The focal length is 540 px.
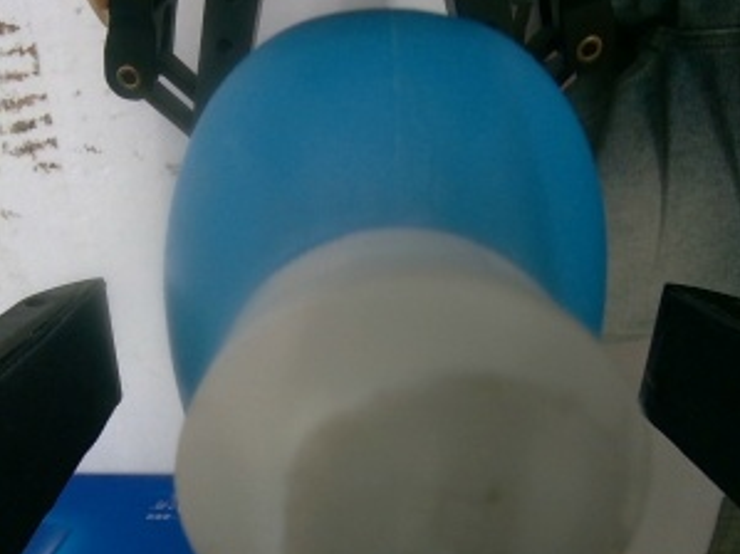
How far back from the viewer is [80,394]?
0.255ft

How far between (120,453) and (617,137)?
40.9cm

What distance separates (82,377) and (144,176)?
0.212 m

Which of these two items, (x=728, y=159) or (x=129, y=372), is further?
(x=728, y=159)

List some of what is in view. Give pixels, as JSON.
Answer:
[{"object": "wide matte white cap", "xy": [407, 404]}]

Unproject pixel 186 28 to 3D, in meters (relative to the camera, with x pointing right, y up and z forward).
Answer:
(-0.086, 0.116, 0.244)

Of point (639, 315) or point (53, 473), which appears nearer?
point (53, 473)

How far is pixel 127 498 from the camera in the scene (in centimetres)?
30.9

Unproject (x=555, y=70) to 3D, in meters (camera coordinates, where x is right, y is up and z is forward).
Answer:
(0.041, 0.046, 0.123)

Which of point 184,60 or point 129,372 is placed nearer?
point 184,60

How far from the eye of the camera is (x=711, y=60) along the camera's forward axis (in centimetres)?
37.5

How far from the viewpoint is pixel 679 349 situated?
3.48 inches

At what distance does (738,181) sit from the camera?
1.256 feet

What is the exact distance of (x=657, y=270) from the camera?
0.400 m

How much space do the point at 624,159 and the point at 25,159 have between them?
1.272 ft

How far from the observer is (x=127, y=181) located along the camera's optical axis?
0.267 metres

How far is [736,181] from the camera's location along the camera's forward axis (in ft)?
1.257
